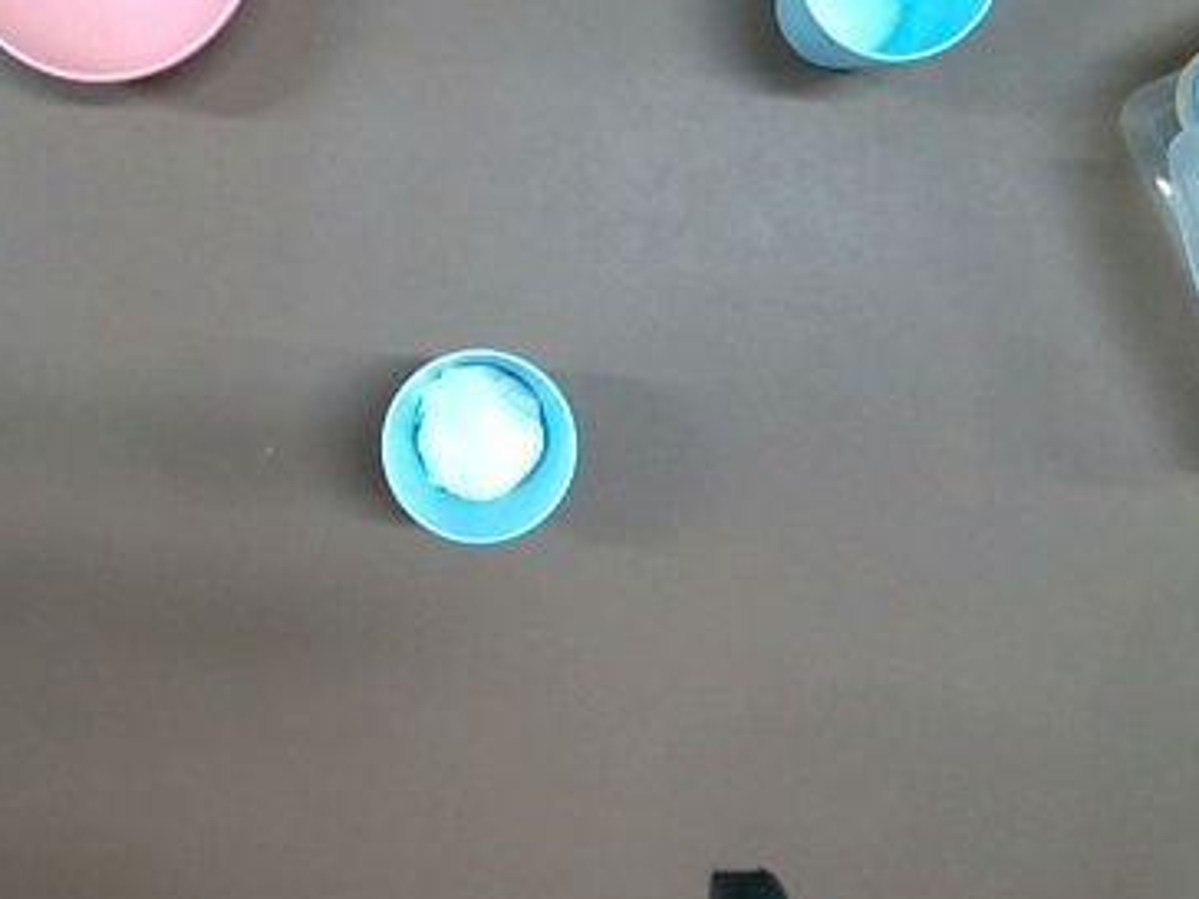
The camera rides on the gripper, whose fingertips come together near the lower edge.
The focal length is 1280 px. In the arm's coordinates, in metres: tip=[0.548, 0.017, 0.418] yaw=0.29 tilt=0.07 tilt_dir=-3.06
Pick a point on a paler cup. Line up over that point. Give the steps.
Paler cup: at (475, 449)
Spot straight below the gripper: (453, 469)
Offset right in the image ≈ 0.010 m
Offset up in the image ≈ 0.009 m
Image right, in the arm's axes = (cos(yaw), sin(yaw)) = (cos(0.29), sin(0.29)) = (0.958, 0.286)
Image up, in the arm's axes = (-sin(yaw), cos(yaw)) = (-0.286, 0.958)
Move = offset right × image right + offset up × image up = 0.010 × (0.958, 0.286) + 0.009 × (-0.286, 0.958) = (0.007, 0.011) m
New position = tip + move = (0.548, 0.017) + (0.007, 0.011) = (0.555, 0.028) m
Length of the move = √(0.007² + 0.011²) = 0.013 m
Lined up before the move (within 0.02 m)? 0.013 < 0.02, so yes
